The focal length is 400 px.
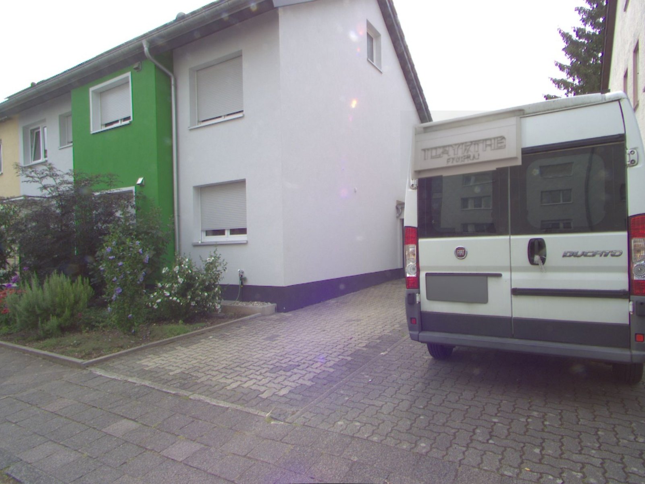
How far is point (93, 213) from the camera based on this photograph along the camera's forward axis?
355 inches

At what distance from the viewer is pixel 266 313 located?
7802 millimetres

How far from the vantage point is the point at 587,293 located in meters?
3.12

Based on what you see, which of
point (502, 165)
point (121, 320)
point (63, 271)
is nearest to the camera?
point (502, 165)

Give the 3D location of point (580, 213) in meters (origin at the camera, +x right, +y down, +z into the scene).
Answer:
(2.08, -0.22, 3.17)

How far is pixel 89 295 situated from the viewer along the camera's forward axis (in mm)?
7145

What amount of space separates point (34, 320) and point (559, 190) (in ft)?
24.5

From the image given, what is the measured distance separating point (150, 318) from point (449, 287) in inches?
230

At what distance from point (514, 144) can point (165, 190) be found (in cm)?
801

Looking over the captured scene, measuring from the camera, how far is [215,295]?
7457mm

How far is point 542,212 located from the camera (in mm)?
3326

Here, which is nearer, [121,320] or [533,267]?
[533,267]

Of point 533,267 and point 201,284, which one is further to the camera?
point 201,284

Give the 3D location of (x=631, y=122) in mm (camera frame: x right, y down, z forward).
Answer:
(2421, -898, 3080)

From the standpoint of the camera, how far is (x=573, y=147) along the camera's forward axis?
322cm

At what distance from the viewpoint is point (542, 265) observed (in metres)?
3.32

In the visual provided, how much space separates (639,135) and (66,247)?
9.35m

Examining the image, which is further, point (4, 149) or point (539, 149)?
point (4, 149)

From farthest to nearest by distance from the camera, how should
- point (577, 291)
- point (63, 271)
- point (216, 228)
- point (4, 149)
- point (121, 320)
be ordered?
1. point (4, 149)
2. point (216, 228)
3. point (63, 271)
4. point (121, 320)
5. point (577, 291)

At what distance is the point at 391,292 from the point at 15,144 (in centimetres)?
1390

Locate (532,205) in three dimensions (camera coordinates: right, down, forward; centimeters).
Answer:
(179, -30, 335)

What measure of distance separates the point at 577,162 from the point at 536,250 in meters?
0.75

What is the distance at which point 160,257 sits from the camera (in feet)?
27.0
